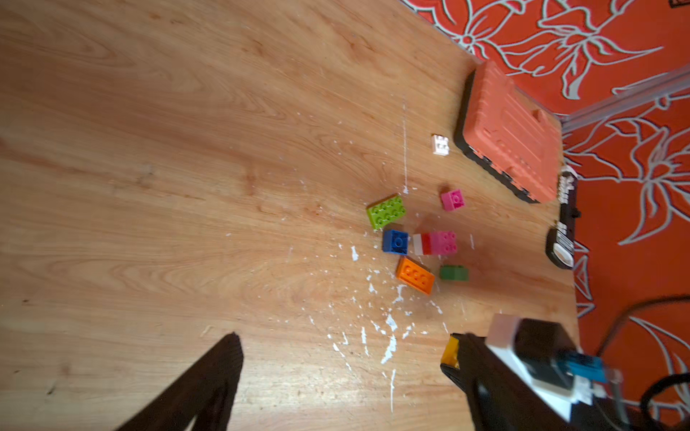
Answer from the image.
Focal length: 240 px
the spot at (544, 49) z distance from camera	21.8 in
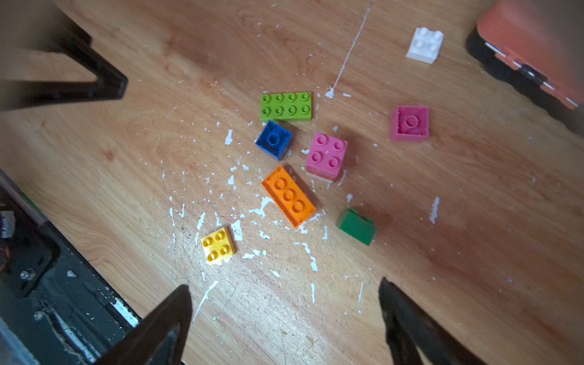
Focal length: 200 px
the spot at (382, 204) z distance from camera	9.2 in
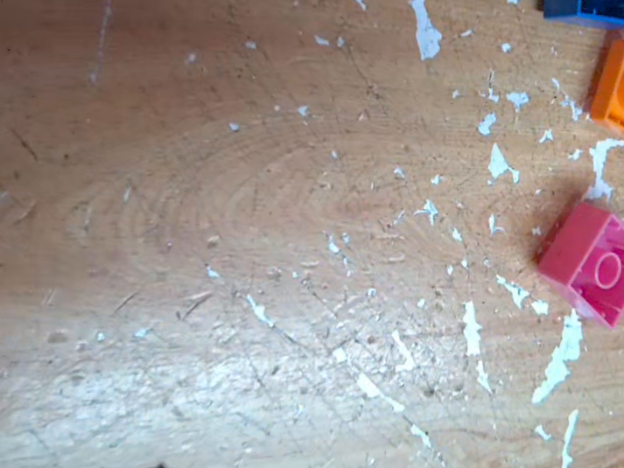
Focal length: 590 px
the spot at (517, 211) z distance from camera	8.4 in
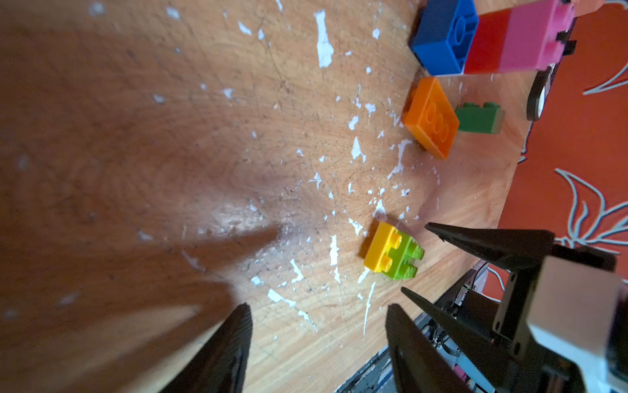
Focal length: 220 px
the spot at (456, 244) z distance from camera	8.3 in
